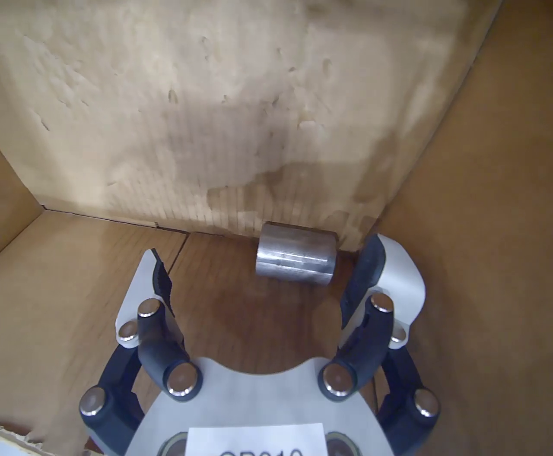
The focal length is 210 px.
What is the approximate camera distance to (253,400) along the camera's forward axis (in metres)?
0.061

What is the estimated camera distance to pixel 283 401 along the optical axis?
2.39 inches

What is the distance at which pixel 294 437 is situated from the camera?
5.5 centimetres

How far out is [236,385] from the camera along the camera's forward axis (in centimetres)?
6.4

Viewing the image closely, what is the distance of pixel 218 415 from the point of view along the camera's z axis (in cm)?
5.9

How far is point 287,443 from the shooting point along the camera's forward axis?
0.054 metres

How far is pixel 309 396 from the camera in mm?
61

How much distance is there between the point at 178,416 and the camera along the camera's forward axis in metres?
0.059

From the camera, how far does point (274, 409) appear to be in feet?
0.195
